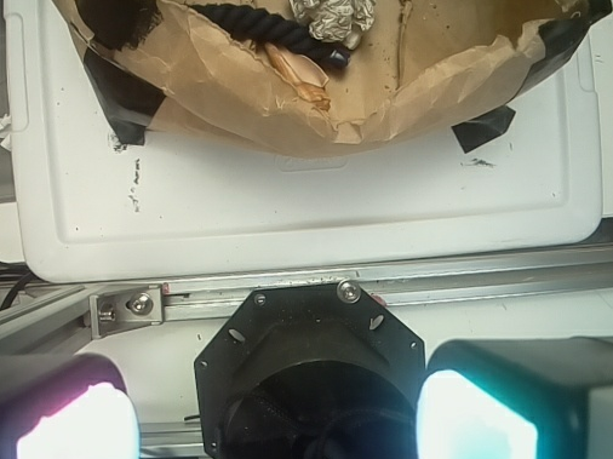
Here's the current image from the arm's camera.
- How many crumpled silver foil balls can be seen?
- Just one
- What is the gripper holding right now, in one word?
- Nothing
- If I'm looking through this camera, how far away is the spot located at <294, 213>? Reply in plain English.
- Depth: 11.6 inches.
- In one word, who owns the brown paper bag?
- Unknown
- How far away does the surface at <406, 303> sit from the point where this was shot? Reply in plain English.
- Approximately 11.9 inches.
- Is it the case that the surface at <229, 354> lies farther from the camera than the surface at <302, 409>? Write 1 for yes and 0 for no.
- 1
